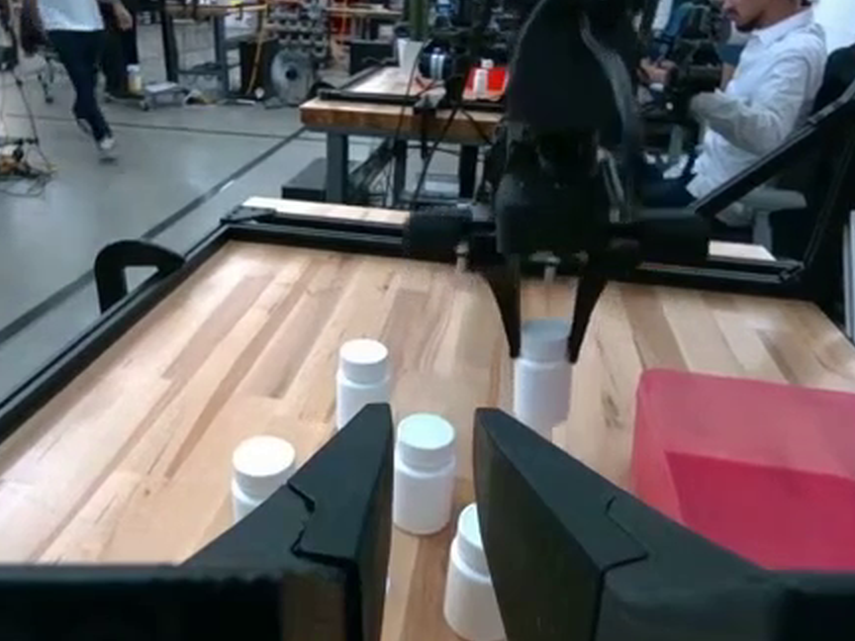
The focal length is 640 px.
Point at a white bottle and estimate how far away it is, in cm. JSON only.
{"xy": [424, 432], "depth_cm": 39.3}
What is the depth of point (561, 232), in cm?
34.8
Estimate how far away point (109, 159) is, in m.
4.185
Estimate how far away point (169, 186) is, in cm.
372.5
